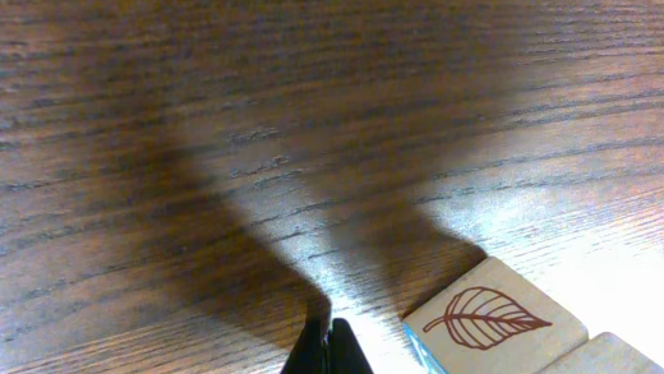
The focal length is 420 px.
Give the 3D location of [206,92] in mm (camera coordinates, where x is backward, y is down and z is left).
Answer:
(-63, -14, 19)

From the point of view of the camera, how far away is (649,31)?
103mm

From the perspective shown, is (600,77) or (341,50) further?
(600,77)

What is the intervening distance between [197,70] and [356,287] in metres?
0.059

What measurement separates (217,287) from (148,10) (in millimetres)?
49

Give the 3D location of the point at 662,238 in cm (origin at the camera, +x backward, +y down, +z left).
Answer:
(-15.9, 2.0, -12.8)

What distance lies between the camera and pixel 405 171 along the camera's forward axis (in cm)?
8.7

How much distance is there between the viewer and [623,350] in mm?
84

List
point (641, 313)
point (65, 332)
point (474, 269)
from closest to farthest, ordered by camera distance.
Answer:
1. point (65, 332)
2. point (474, 269)
3. point (641, 313)

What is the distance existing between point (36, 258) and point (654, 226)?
188 millimetres

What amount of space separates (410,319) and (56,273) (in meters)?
0.079

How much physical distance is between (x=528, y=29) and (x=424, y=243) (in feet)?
0.168

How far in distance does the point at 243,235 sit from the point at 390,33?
1.75 inches

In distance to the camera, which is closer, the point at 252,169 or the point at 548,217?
the point at 252,169

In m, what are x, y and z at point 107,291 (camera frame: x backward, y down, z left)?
(-0.069, 0.018, 0.038)

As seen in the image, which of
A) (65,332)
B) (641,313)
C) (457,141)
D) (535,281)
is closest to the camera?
(65,332)

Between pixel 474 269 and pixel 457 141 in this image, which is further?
pixel 474 269

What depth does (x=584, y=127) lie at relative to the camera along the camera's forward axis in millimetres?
108

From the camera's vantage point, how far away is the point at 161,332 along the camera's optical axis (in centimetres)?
7.7

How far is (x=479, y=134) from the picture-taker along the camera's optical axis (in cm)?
9.2

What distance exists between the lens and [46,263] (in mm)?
63

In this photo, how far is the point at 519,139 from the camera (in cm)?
9.9

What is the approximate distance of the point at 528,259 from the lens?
12.3 centimetres
